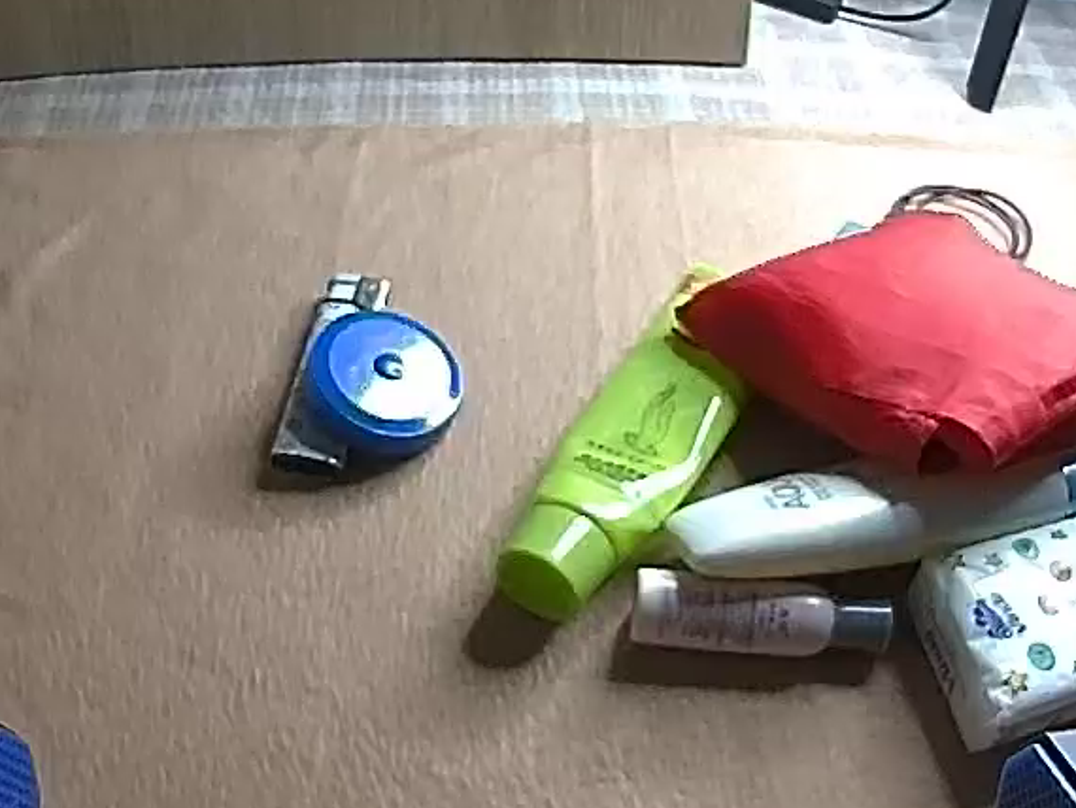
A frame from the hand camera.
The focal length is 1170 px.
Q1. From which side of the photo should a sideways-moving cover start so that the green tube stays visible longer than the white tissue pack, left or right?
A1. Right

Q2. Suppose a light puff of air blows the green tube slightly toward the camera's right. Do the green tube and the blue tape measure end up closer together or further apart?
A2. Further apart

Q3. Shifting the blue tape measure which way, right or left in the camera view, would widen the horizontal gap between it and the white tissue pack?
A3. Left

